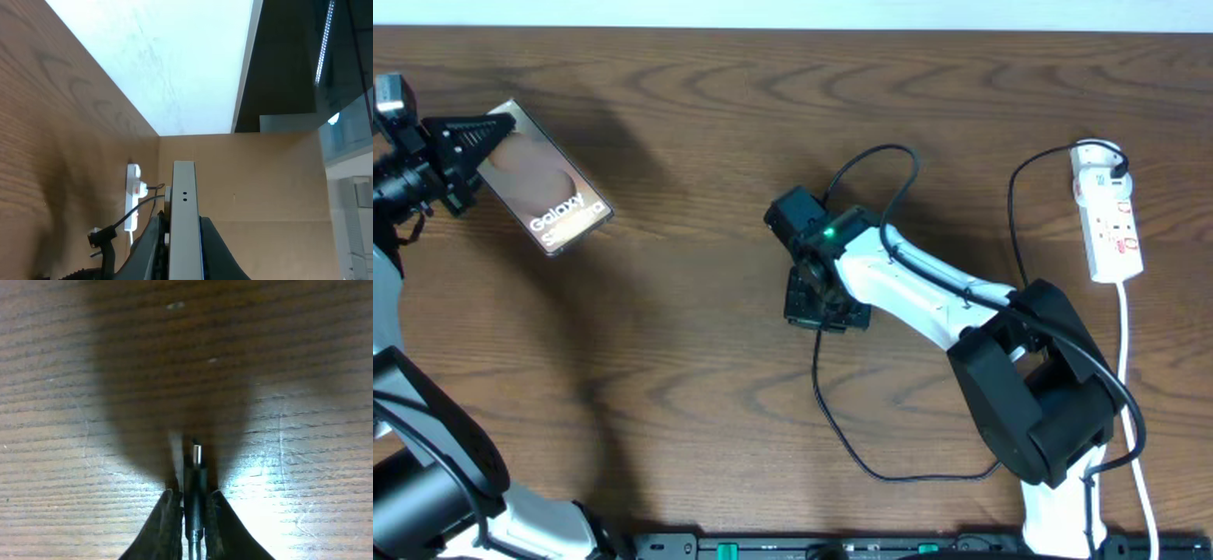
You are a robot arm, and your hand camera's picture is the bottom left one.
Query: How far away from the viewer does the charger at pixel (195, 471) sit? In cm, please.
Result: roughly 9 cm
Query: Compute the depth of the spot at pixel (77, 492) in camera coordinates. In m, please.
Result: roughly 0.10 m
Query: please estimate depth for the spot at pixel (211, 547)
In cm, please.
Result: roughly 6 cm
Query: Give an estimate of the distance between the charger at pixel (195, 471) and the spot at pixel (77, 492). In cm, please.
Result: roughly 5 cm
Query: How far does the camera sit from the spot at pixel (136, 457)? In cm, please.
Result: roughly 9 cm
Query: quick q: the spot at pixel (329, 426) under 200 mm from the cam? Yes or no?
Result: yes
